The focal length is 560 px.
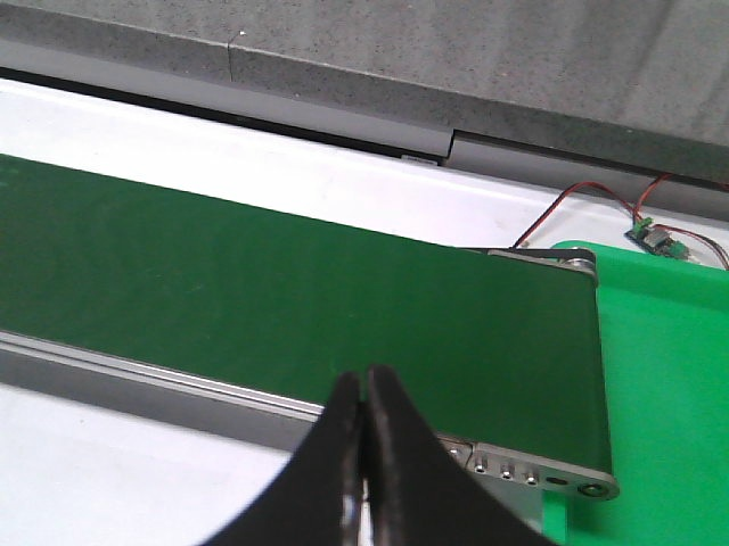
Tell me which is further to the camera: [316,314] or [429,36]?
[429,36]

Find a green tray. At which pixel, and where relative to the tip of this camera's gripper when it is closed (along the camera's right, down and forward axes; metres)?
(672,375), offset (0.221, 0.052, 0.294)

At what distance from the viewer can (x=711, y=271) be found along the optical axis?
451 millimetres

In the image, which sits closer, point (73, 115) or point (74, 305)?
point (74, 305)

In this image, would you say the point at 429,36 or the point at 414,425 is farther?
the point at 429,36

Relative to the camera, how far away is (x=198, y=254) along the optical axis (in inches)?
15.00

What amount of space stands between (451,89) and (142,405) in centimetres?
35.9

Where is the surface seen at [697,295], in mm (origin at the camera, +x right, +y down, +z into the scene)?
(265, 28, 453)

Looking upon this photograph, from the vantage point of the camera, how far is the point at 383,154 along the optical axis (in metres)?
0.587

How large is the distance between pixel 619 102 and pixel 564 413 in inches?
12.50

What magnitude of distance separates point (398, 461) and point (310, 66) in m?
0.490

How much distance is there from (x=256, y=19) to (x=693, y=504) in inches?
21.59

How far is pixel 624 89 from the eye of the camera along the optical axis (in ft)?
1.711

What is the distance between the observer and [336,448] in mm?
82

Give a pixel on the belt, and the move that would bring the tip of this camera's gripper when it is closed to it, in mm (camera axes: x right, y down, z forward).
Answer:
(284,307), offset (-55, -2, 238)

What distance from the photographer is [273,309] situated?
1.160ft

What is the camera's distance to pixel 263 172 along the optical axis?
1.807 ft

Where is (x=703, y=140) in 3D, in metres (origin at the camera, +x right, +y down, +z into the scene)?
(0.281, -0.102, 0.473)

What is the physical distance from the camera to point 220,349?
331mm
